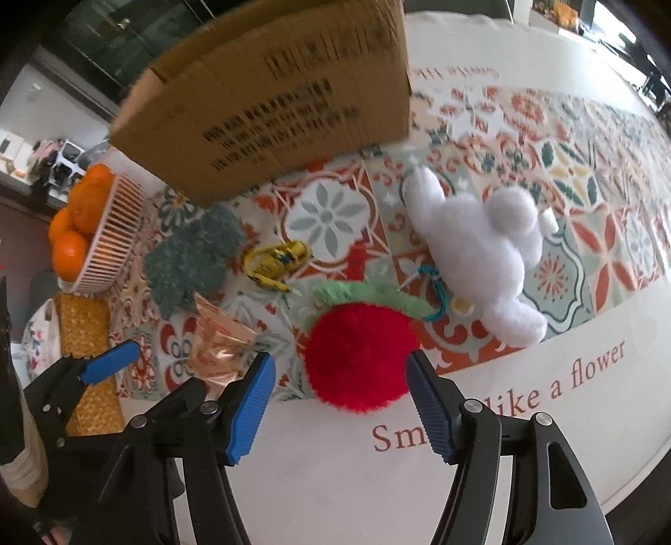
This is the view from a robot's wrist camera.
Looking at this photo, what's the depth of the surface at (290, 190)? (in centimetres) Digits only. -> 23.5
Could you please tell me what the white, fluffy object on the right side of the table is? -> A white plush toy
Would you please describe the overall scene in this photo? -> A table with a patterned, tile-style covering holds a brown box, a white plush toy, a fuzzy red item with green trim and several small objects. A basket of orange fruit sits at the left. Black gripper fingers with blue pads reach in from the bottom of the view.
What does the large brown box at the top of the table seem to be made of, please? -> Cardboard
